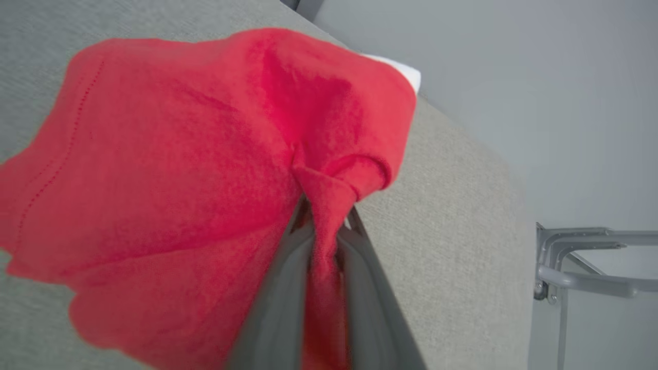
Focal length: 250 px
By my estimate, pixel (411, 213) is 9 inches from the camera.
The camera sees pixel (464, 155) at a depth of 12 inches.
The straight-line distance between pixel (411, 213) and pixel (430, 234) is 1 inch.
Seen from the camera, pixel (437, 234) lies at a depth of 10 inches.
